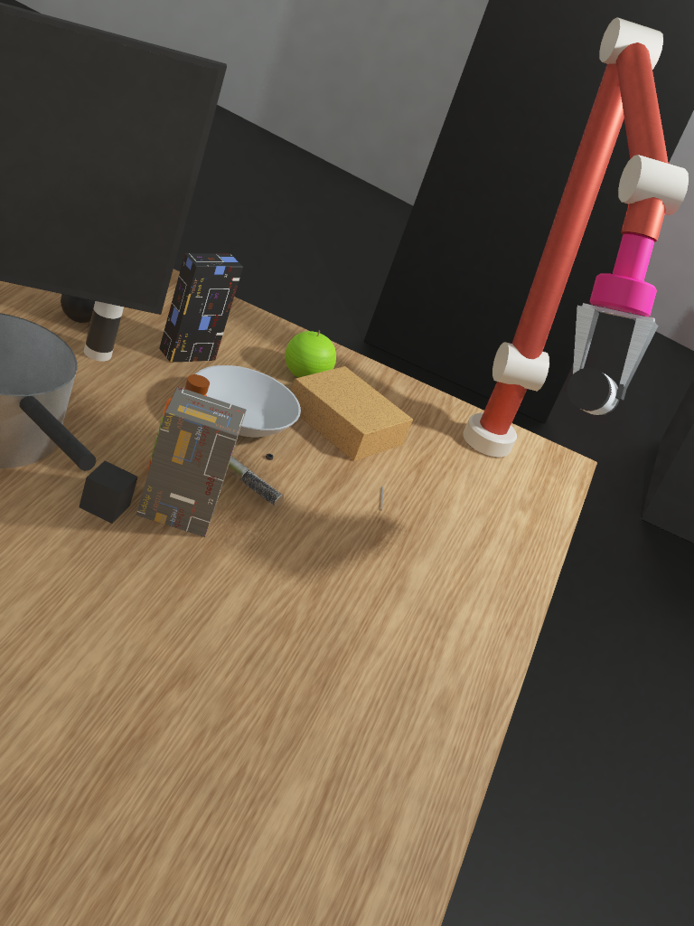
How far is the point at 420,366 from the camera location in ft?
12.330

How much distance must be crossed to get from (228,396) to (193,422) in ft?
1.245

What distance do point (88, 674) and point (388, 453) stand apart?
0.712 metres

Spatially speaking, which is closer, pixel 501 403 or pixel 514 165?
pixel 501 403

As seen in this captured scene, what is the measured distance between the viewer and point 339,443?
6.344 feet

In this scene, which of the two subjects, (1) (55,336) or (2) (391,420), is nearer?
(1) (55,336)

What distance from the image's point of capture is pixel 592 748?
8.608 ft

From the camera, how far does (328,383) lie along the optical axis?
6.512 feet

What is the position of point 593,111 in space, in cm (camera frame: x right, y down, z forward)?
(36.1, -51.5, 187.8)

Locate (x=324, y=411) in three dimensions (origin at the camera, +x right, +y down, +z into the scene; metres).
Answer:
(-0.034, -0.079, 1.939)

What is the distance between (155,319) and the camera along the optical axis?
2.086m

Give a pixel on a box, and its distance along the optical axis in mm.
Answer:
(351,412), 1934 mm

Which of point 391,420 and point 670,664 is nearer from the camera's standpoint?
point 391,420

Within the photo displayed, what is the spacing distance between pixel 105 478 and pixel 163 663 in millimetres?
281

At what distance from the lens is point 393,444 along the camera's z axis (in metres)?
1.981

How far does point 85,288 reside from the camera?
181.5cm

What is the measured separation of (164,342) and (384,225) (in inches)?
106.14

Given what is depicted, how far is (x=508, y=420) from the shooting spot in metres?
2.042
